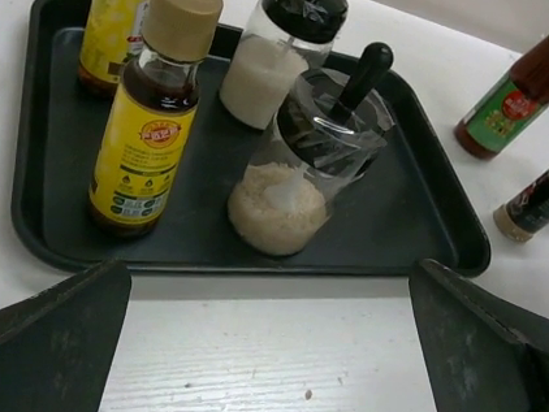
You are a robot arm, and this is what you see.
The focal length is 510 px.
A string stretched from point [85, 348] to point [419, 355] would measure 27.1 cm.
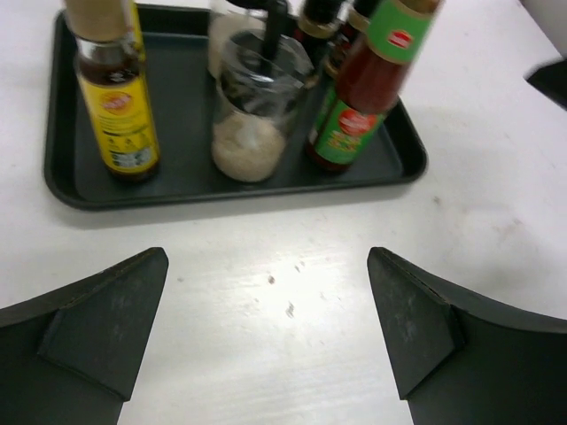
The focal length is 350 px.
A string stretched from point [284, 54] to point [190, 110] would measure 13.6 cm.
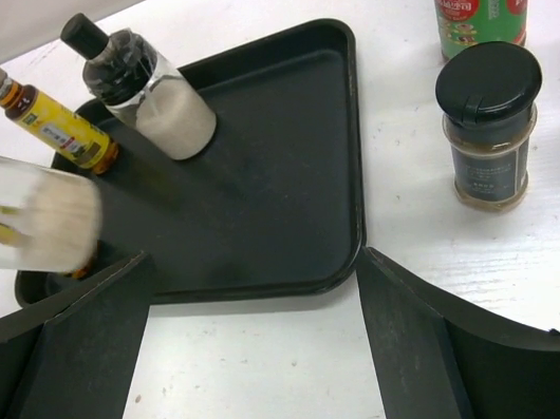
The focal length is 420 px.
A string stretched from point [476, 227] to point [322, 51] would measure 20.7 cm.
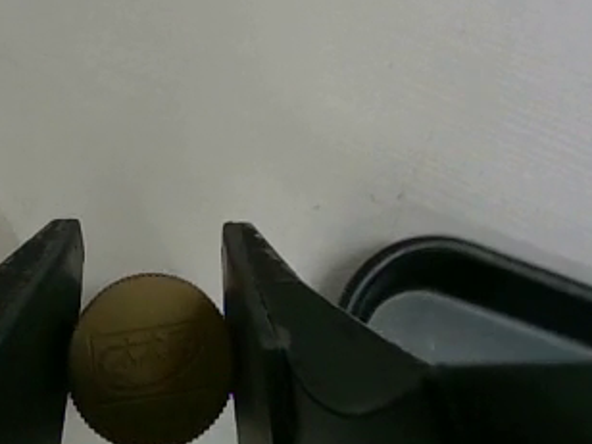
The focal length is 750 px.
A string stretched from point [64, 306] to point [14, 208] would measure 16.3 cm.
